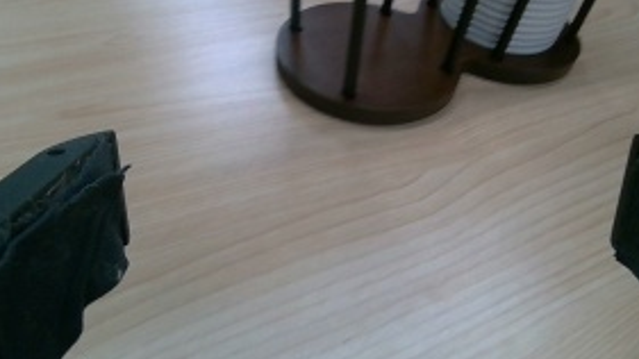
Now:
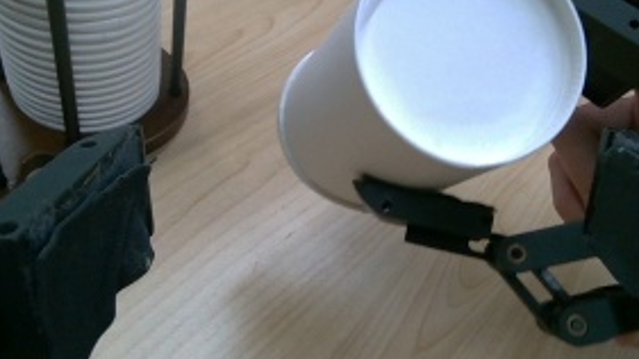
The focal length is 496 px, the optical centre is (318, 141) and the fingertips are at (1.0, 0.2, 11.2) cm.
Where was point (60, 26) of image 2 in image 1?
out of view
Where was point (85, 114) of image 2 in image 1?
[514, 35]
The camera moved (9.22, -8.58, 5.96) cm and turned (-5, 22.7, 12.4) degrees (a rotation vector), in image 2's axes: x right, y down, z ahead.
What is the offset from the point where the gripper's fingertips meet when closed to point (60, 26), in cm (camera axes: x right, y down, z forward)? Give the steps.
Same point in image 1: out of view, so can't triangulate
Depth ~ 19.4 cm
Right of the camera = (x - centre x) * depth / focal length = (60 - 318) * 19.4 / 496 = -10.1 cm
Down from the camera = (y - centre y) * depth / focal length = (26 - 141) * 19.4 / 496 = -4.5 cm
From the fingertips = (right, down, depth) - fingertips = (-10.1, -4.5, 19.4) - (1.0, 0.2, 11.2) = (-11.1, -4.7, 8.2) cm
Between the fingers? no
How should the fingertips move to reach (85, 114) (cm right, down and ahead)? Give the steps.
Same point in image 1: (514, 35)
Lens distortion: small
Corrected for the turn = (514, 35) rotated by (5, -22.7, -12.4) degrees = (281, -21)
Disparity in x = 281 - 85 = 196 px
Pixels from centre = 281 - 318 = -37 px
Depth = (focal length * move right - pixels from centre * move ahead) / disparity = (496 * 9.22 - (-37) * 5.96) / 196 = (4573.12 - (-220.52)) / 196 = 4793.64 / 196 = 24.5 cm
Right of the camera = (x - centre x) * depth / focal length = (85 - 318) * 24.5 / 496 = -11.5 cm
Down from the camera = (y - centre y) * depth / focal length = (114 - 141) * 24.5 / 496 = -1.3 cm
From the fingertips = (right, down, depth) - fingertips = (-11.5, -1.3, 24.5) - (1.0, 0.2, 11.2) = (-12.5, -1.5, 13.3) cm
Between the fingers? no
